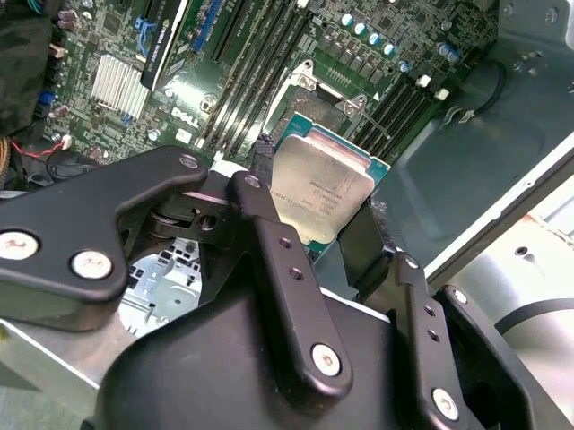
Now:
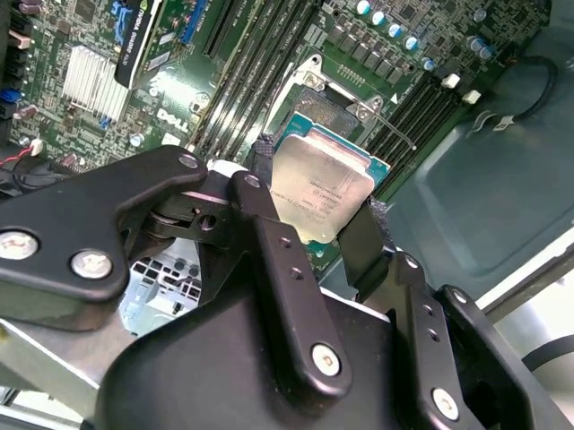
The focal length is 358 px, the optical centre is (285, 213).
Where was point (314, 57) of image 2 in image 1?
[306, 62]
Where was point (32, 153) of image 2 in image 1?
[63, 147]
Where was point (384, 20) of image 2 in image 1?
[365, 30]
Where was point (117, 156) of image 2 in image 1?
[137, 149]
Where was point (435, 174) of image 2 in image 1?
[414, 162]
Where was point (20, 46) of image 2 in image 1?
[56, 55]
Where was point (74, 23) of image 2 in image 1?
[102, 35]
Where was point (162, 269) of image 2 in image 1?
[175, 251]
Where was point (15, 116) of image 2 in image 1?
[50, 115]
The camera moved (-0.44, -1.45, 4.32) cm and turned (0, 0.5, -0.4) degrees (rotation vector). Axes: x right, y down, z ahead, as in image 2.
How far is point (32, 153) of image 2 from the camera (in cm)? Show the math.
In image 1: (63, 147)
Lens distortion: small
Corrected for the turn = (63, 147) rotated by (0, -0.5, 0.4) degrees = (59, 145)
Disparity in x = 59 - 32 = 27 px
Pixels from centre = 59 - 285 = -226 px
Depth = (focal length · move right - pixels from centre · move ahead) / disparity = (358 · (-0.44) - (-226) · 4.32) / 27 = (-157.52 - (-976.32)) / 27 = 818.8 / 27 = 30.3 cm
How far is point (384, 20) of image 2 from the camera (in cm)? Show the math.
In image 1: (365, 30)
Lens distortion: small
Corrected for the turn = (365, 30) rotated by (0, -0.5, 0.4) degrees = (363, 31)
Disparity in x = 363 - 384 = -21 px
Pixels from centre = 363 - 285 = 78 px
Depth = (focal length · move right - pixels from centre · move ahead) / disparity = (358 · (-0.44) - 78 · 4.32) / (-21) = (-157.52 - 336.96) / (-21) = -494.48 / (-21) = 23.5 cm
